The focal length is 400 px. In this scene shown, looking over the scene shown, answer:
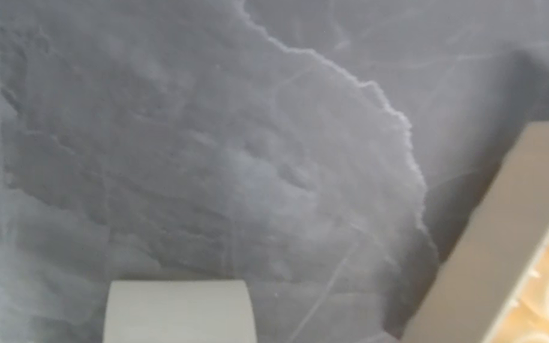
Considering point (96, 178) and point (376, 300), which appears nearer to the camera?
point (96, 178)

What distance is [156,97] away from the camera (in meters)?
0.091

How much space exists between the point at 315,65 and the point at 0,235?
0.083 m

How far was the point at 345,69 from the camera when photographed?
0.104m

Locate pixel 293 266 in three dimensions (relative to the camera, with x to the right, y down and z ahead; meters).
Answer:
(0.004, 0.023, 0.105)

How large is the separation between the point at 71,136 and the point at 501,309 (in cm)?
9.9

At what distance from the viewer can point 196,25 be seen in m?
0.092

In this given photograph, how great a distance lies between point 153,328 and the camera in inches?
3.11

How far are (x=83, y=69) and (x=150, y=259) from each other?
45 millimetres

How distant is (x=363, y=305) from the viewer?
0.367ft

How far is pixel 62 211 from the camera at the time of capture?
86 mm

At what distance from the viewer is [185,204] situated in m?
0.095

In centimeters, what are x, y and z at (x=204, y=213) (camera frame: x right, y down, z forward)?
(-1.8, 1.0, 9.7)

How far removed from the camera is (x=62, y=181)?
85 millimetres

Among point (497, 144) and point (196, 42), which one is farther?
point (497, 144)

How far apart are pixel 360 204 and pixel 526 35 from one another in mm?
57

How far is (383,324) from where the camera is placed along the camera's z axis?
0.375 ft

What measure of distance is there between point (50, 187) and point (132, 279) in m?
0.028

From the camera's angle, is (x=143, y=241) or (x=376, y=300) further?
(x=376, y=300)

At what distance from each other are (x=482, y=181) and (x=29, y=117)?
114 mm

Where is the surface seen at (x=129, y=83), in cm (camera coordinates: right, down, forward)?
(-3.4, -1.9, 8.8)
